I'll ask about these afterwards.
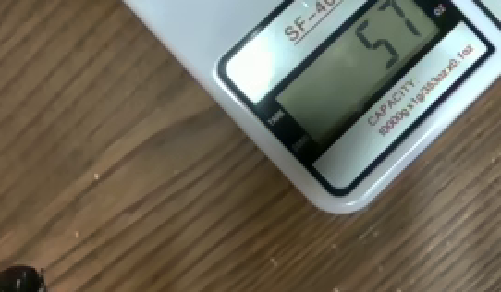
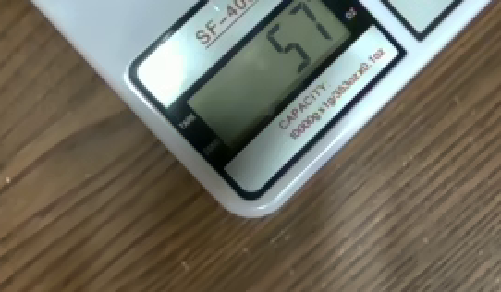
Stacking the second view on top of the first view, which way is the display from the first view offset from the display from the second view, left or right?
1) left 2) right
2)
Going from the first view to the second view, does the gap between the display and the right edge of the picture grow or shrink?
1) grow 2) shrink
1)
